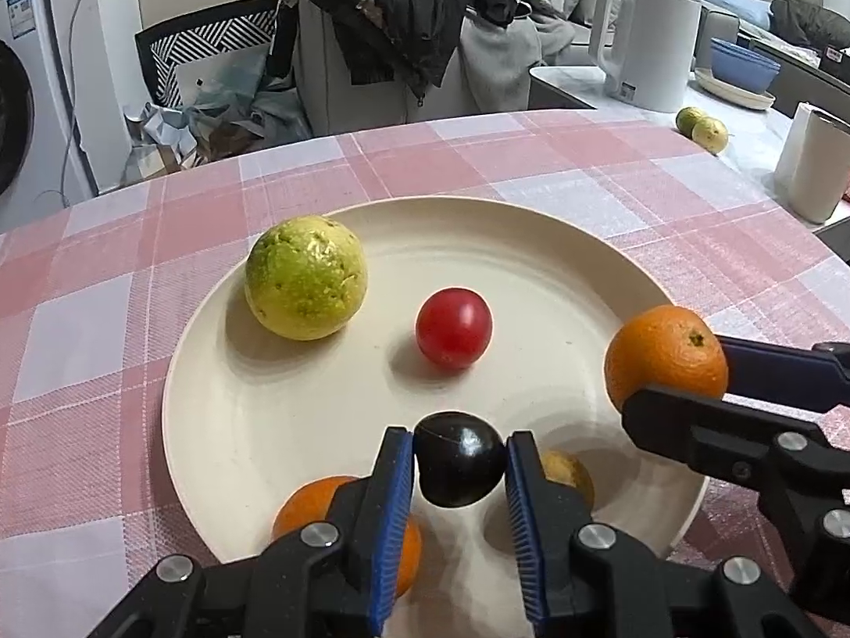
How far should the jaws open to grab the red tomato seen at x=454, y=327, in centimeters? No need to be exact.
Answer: About 3 cm.
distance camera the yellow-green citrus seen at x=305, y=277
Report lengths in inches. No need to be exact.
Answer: Estimated at 6 in.
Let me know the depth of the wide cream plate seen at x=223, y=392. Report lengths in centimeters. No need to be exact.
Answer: Somewhere near 17 cm.
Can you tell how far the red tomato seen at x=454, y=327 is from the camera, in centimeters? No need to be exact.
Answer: 17 cm from the camera.
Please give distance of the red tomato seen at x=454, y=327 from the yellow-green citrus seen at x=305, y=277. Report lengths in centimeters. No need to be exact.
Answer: Straight line: 6 cm.
